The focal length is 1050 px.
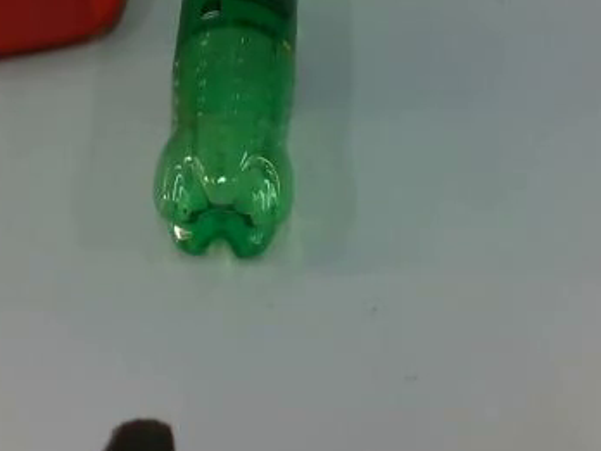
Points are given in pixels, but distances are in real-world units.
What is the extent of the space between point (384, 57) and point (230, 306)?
0.18 meters

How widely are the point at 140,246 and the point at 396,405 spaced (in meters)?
0.14

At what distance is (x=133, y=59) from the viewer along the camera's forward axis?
569 mm

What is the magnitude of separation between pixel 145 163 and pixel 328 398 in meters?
0.16

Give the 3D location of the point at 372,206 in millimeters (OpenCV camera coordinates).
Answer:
(34, -9, 505)

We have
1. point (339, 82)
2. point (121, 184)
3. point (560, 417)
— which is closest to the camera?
point (560, 417)

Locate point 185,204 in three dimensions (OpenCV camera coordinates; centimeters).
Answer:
(-5.0, -0.9, 45.7)

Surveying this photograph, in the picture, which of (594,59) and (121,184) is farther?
(594,59)

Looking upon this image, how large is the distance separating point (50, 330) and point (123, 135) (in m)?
0.12

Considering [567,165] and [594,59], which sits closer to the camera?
[567,165]

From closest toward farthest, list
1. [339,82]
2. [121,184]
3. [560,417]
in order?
1. [560,417]
2. [121,184]
3. [339,82]

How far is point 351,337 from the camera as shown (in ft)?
1.51

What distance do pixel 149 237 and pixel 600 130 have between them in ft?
0.75

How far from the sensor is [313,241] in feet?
1.61

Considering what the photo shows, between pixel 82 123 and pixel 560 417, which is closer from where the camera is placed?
pixel 560 417

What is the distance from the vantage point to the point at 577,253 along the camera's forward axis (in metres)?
0.49

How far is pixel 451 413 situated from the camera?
437 mm

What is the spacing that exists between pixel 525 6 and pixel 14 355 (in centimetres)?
33.8

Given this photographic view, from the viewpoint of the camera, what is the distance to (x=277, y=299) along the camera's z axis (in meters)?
0.47

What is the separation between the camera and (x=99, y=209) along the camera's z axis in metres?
0.50

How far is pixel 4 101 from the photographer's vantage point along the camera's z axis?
0.55 metres

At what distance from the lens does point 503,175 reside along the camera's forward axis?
0.52 m

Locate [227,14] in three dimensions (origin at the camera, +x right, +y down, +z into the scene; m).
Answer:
(-0.035, -0.101, 0.501)
